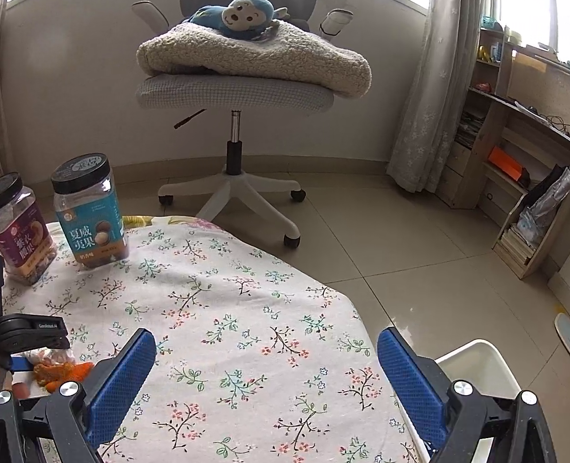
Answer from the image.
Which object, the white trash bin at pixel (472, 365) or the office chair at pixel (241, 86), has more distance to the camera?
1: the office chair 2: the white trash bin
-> 1
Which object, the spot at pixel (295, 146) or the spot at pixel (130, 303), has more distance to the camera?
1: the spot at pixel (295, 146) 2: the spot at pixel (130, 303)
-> 1
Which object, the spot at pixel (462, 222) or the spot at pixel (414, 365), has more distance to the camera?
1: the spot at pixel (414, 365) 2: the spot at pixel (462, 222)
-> 2
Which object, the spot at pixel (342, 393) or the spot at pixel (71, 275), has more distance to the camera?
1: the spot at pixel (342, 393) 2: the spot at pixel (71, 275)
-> 2
